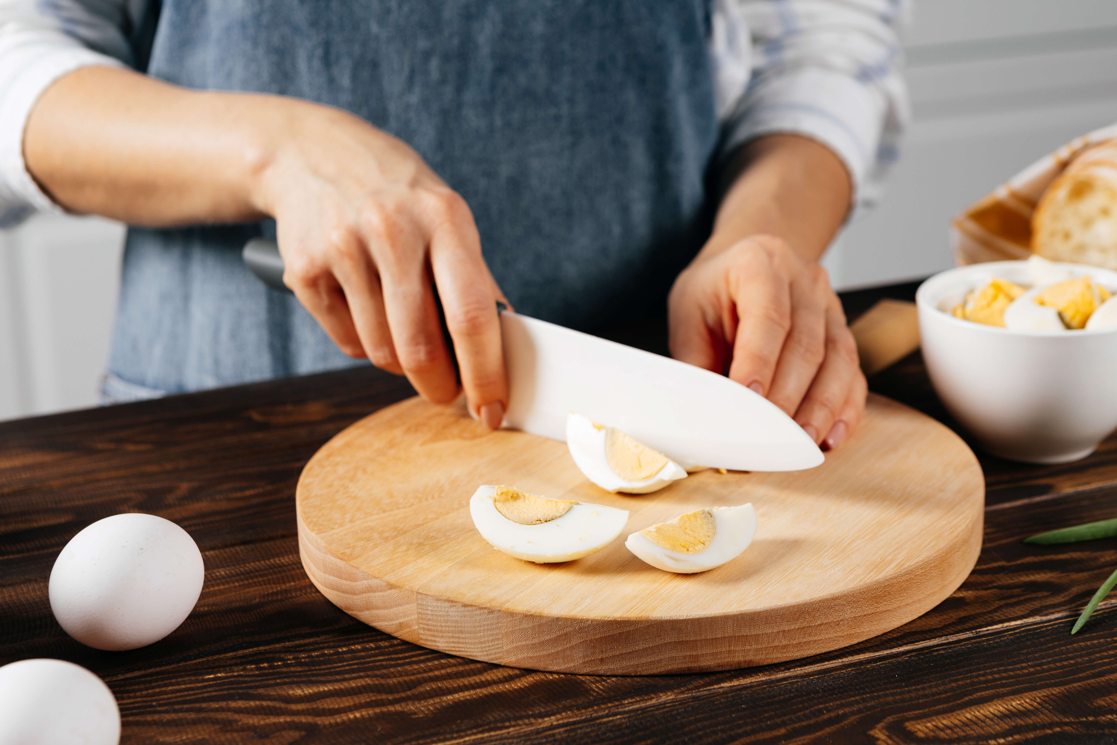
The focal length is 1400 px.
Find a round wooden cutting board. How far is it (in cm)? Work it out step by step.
Position in the image: (609, 597)
Edge pixels: (302, 546), (977, 552)
Apparent span = sqrt((977 - 302)**2 + (552 - 546)**2) = 675 px
Real span ~ 24.7 cm
Depth = focal length * real span / apparent span = 1400 * 24.7 / 675 = 51.2 cm
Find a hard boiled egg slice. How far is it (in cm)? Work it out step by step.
Position in the image: (543, 524)
Edge pixels: (469, 513), (619, 534)
Apparent span = sqrt((619 - 469)**2 + (534 - 513)**2) = 151 px
Real span ~ 5.5 cm
Depth = focal length * real span / apparent span = 1400 * 5.5 / 151 = 51.0 cm
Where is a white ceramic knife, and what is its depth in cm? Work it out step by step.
Position in the image: (628, 395)
Edge pixels: (244, 257), (820, 458)
Apparent span = sqrt((820 - 244)**2 + (458 - 257)**2) = 610 px
Real span ~ 25.8 cm
Depth = focal length * real span / apparent span = 1400 * 25.8 / 610 = 59.2 cm
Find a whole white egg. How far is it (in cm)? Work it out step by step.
Position in the image: (126, 581)
Edge pixels: (54, 611), (200, 552)
Apparent span = sqrt((200 - 54)**2 + (611 - 552)**2) = 157 px
Real span ~ 5.3 cm
Depth = focal length * real span / apparent span = 1400 * 5.3 / 157 = 47.3 cm
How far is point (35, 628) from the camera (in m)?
0.49
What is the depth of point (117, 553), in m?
0.47
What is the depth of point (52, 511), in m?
0.58
